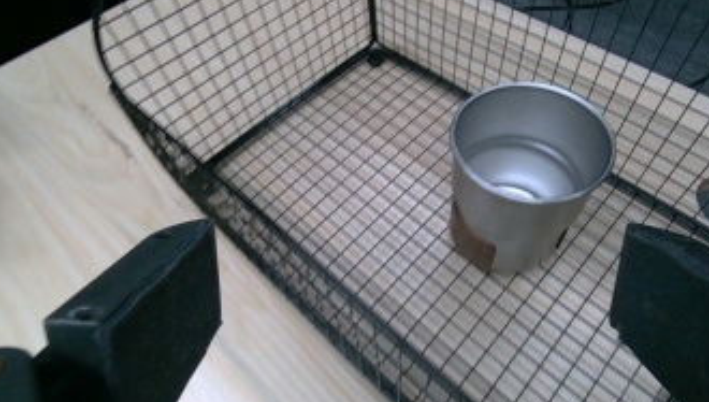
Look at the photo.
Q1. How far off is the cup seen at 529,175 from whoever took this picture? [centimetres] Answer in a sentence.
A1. From the lens, the cup seen at 529,175 is about 28.4 centimetres away.

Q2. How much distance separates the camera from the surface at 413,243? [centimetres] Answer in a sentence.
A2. In this image, the depth of the surface at 413,243 is roughly 29.7 centimetres.

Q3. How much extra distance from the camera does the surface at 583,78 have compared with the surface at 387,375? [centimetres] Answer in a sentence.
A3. Relative to the camera, the surface at 583,78 is deeper than the surface at 387,375 by 10.3 centimetres.

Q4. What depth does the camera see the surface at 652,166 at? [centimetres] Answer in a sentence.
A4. The z-distance from the camera to the surface at 652,166 is 31.3 centimetres.

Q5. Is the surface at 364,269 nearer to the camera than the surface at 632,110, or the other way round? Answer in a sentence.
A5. Comparing the surface at 632,110 and the surface at 364,269, the smaller distance from the camera belongs to the surface at 364,269.

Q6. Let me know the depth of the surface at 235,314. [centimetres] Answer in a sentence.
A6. The estimated depth of the surface at 235,314 from the camera is 28.5 centimetres.

